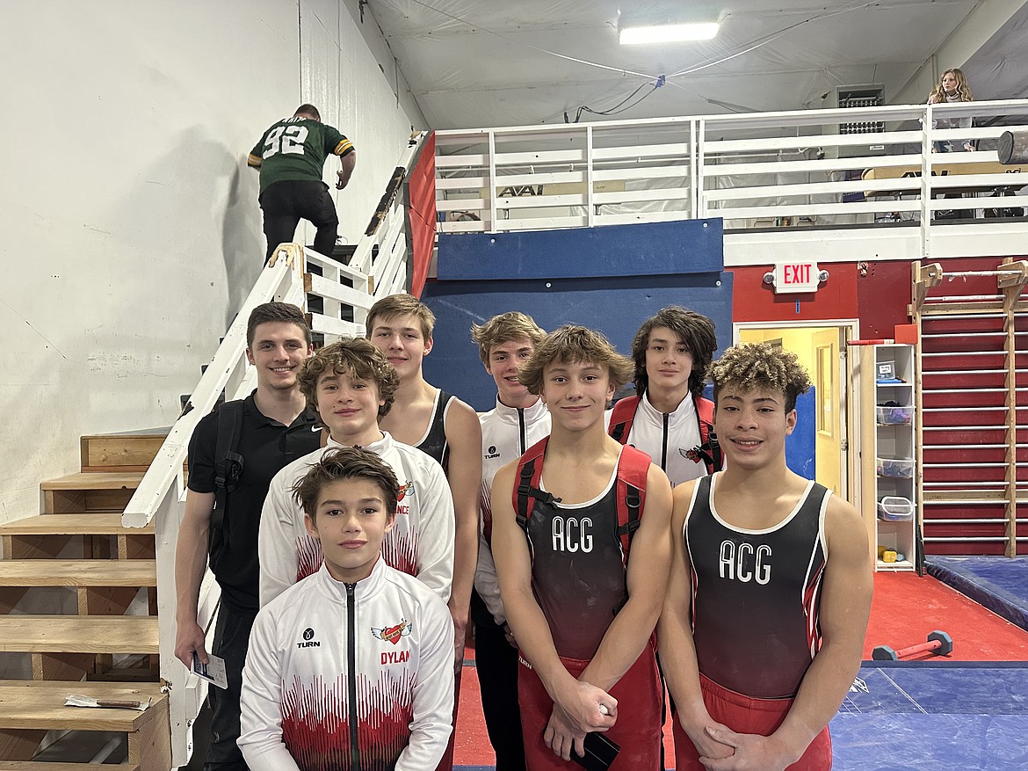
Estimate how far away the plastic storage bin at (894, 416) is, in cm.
627.0
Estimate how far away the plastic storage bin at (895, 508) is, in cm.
619.5
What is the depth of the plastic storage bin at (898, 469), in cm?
623.0
